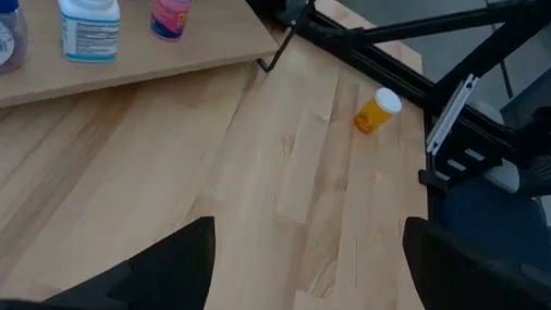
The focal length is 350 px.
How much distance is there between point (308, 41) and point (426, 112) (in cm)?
26.8

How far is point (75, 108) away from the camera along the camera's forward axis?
1.253ft

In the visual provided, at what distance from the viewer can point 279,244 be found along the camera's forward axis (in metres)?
0.40

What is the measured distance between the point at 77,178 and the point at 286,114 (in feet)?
0.93

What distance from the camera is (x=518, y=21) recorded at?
527 mm

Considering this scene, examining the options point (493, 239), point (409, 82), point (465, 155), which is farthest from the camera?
point (493, 239)

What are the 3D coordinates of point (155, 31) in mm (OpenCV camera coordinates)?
(-141, -145, 423)

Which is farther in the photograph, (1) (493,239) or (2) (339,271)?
(1) (493,239)

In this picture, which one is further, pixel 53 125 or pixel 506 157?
pixel 506 157

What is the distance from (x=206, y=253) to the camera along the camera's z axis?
9.5cm

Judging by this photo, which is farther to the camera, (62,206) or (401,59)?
(401,59)

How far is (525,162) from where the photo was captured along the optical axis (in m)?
0.74

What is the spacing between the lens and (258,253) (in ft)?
1.26

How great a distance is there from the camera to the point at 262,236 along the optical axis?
39.8cm

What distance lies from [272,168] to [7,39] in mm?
291

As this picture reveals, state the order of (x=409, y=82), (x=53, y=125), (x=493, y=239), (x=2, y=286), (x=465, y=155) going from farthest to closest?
(x=493, y=239) > (x=465, y=155) > (x=409, y=82) > (x=53, y=125) > (x=2, y=286)

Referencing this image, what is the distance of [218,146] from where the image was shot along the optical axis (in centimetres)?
43.6

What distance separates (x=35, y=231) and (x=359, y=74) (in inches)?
21.67

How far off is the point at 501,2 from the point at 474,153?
315mm

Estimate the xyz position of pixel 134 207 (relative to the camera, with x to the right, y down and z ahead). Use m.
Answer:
(-0.141, 0.053, 0.353)

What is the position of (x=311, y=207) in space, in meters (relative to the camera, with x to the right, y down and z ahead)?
(0.047, 0.067, 0.450)

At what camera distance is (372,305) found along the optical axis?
16.24 inches

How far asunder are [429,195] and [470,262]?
0.54 m
